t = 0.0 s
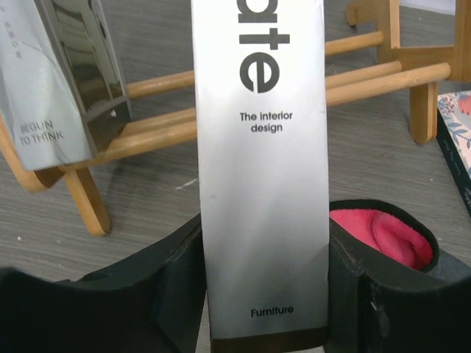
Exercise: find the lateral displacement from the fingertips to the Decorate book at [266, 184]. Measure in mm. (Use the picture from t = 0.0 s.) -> 2mm right to line up with the Decorate book at [266, 184].
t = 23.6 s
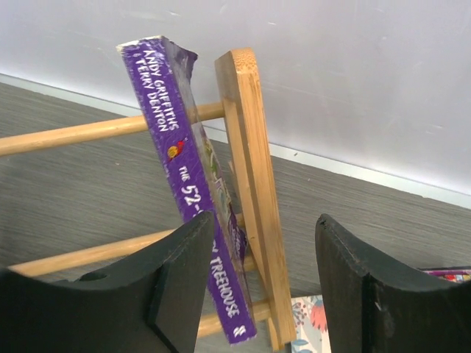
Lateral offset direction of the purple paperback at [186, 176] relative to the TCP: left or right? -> It's left for the purple paperback at [186, 176].
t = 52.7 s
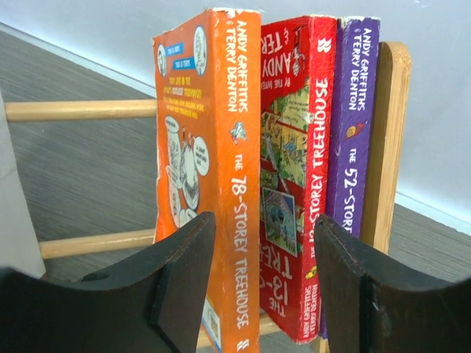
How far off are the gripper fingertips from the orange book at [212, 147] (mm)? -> roughly 42mm
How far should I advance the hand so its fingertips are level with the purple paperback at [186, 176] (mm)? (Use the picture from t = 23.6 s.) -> 32mm more.
